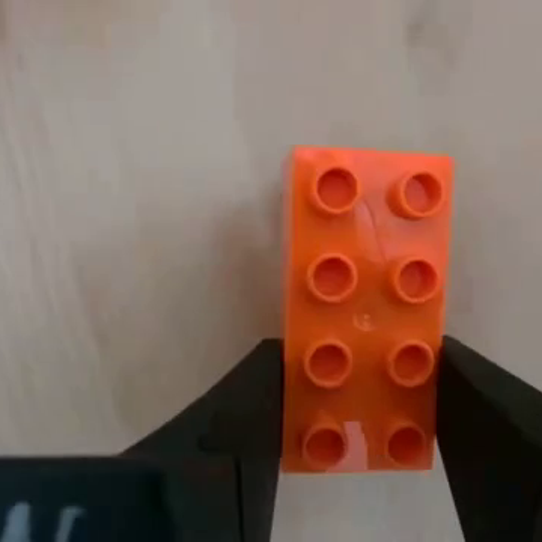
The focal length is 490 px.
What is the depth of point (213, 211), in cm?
12.1
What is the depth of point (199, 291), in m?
0.120
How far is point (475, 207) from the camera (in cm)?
13.0
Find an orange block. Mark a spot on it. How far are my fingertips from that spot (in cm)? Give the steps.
Where the fingertips would meet: at (353, 355), depth ≈ 10.9 cm
Orange block: at (369, 196), depth ≈ 9.3 cm
Forward = object depth − fingertip depth = 9.3 − 10.9 = -1.6 cm
Right of the fingertips ≈ 0.2 cm
Down from the fingertips ≈ -3.3 cm
Distance = √(forward² + right² + down²) = √((-1.6)² + 0.2² + (-3.3)²) = 3.7 cm
